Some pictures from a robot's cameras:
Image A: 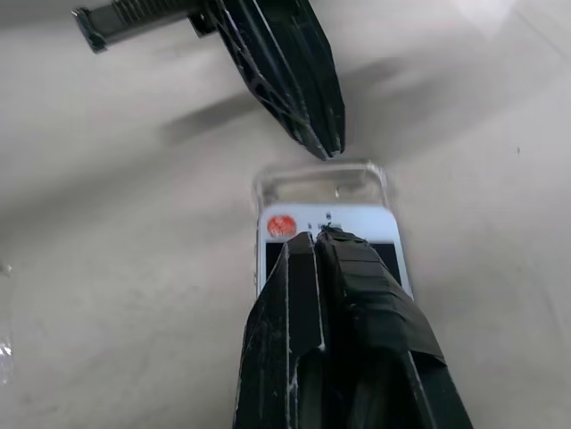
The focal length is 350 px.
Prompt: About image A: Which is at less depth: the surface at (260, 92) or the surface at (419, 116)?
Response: the surface at (260, 92)

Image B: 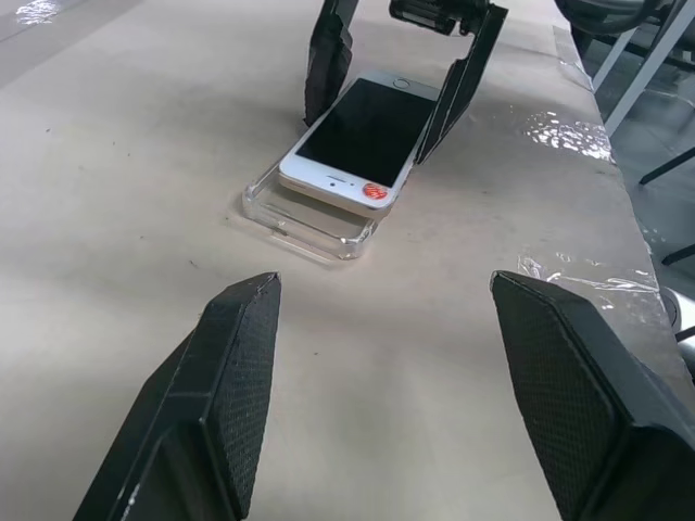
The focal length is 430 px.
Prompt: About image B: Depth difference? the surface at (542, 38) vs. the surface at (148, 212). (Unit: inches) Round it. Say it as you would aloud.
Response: eight inches

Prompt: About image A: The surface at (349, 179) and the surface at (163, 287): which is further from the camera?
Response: the surface at (349, 179)

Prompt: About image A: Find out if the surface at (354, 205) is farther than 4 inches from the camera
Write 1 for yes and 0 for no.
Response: 1

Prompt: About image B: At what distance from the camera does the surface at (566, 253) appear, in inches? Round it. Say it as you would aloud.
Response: eight inches

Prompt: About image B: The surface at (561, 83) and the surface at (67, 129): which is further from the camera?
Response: the surface at (561, 83)

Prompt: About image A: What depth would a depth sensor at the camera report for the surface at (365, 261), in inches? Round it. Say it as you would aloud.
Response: three inches

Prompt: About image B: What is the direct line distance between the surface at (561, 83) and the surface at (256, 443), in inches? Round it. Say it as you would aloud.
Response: fourteen inches

